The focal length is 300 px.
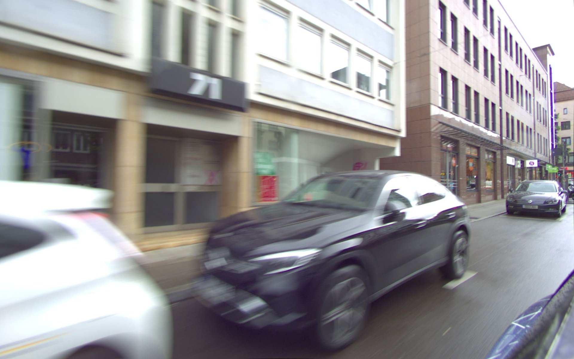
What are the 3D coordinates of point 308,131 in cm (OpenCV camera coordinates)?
(76, -124, 865)

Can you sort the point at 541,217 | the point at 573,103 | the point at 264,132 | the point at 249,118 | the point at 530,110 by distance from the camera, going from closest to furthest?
1. the point at 249,118
2. the point at 264,132
3. the point at 541,217
4. the point at 530,110
5. the point at 573,103

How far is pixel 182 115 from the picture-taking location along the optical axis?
19.6 feet

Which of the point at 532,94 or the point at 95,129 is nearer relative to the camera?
the point at 95,129

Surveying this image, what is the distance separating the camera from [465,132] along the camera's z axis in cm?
1510

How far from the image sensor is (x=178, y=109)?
5931 mm

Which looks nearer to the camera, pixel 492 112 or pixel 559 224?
pixel 559 224

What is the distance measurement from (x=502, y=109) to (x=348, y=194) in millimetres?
23675

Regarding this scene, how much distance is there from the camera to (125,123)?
17.4 feet

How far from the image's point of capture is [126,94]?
5.31m

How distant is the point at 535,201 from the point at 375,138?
7.68 m

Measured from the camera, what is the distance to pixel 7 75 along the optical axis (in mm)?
4358

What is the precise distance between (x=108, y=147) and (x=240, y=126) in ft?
8.98

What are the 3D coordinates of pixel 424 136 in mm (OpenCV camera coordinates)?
(6727, -1823, 14108)

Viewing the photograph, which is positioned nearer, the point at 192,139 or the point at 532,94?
the point at 192,139

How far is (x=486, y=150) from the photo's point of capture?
18.9m

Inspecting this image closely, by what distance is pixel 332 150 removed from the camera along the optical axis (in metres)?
9.69

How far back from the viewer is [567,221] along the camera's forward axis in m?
10.6

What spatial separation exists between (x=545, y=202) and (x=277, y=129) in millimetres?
11644

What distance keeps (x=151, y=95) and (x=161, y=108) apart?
0.28m

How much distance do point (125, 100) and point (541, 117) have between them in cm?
4051

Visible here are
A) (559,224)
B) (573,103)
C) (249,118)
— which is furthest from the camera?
(573,103)

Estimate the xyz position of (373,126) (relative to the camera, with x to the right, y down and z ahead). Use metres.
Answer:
(3.12, -1.64, 10.19)
